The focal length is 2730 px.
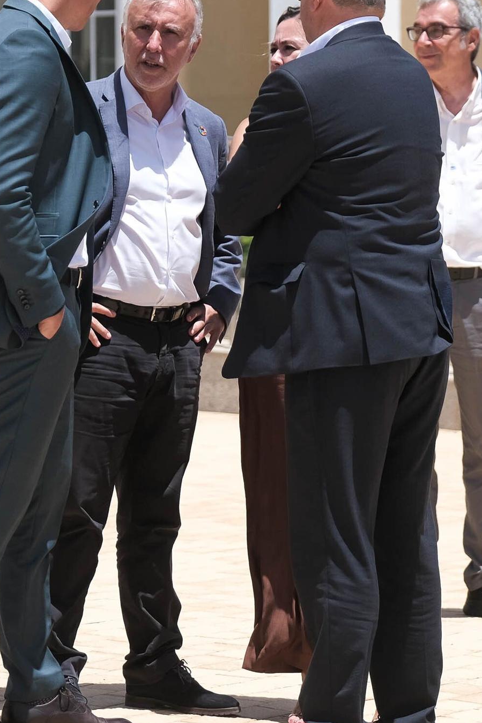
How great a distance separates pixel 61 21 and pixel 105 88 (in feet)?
3.02

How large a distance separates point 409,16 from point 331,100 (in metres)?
16.2

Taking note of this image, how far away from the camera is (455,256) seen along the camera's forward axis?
10.1 m

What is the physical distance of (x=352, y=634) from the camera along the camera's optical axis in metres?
6.44

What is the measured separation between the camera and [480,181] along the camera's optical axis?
1013 centimetres

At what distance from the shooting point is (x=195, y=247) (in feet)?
25.8

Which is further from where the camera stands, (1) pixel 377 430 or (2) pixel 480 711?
(2) pixel 480 711

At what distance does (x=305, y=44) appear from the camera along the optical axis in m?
8.08

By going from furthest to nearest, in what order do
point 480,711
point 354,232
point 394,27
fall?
point 394,27 > point 480,711 > point 354,232

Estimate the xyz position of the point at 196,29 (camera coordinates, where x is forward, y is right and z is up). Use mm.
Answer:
(7881, -129, 960)

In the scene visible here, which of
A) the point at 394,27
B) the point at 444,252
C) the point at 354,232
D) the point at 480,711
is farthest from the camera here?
the point at 394,27

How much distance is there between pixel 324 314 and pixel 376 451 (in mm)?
355

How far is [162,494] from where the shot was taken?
7961 mm

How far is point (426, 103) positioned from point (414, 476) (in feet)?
3.02

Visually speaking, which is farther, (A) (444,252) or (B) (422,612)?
(A) (444,252)

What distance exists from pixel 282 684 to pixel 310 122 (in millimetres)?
2528

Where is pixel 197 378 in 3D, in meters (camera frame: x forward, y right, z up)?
(7.96, -0.13, -0.05)

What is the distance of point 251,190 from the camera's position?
6.54m

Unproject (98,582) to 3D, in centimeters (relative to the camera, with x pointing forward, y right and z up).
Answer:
(1073, -56, -87)

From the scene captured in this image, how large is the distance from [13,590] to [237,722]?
2.97ft

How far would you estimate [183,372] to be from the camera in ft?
25.8

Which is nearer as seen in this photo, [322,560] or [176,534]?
[322,560]

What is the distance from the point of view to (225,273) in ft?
26.6
